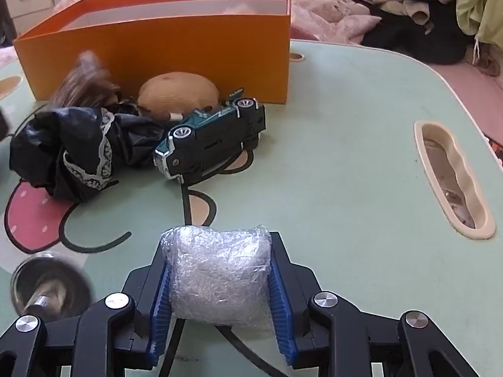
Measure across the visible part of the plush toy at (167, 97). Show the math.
Real size ≈ 5.2 cm
Edge pixels: (139, 106), (213, 83)
Size in pixels = sqrt((213 - 139)^2 + (106 - 83)^2) = 77 px
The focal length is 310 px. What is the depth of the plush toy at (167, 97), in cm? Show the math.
Distance from the camera = focal length * real size / size in pixels = 310 * 5.2 / 77 = 20.9 cm
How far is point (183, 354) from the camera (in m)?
0.109
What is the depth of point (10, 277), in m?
0.136
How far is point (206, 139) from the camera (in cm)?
17.1
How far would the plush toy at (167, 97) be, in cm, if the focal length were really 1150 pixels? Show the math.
Distance from the camera = focal length * real size / size in pixels = 1150 * 5.2 / 77 = 77.7 cm
